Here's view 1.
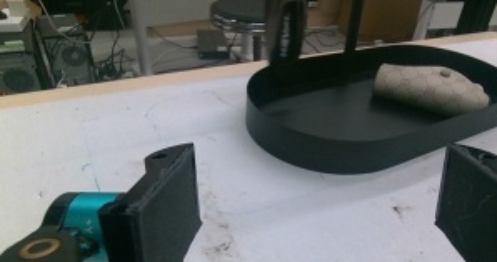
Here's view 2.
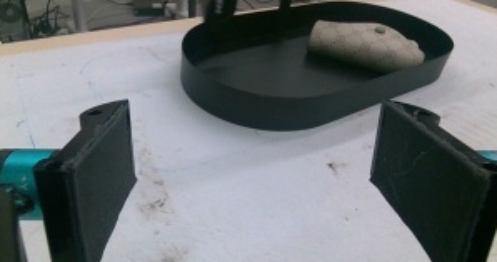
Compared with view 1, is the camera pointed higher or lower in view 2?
lower

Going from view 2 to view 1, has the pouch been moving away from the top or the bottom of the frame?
the top

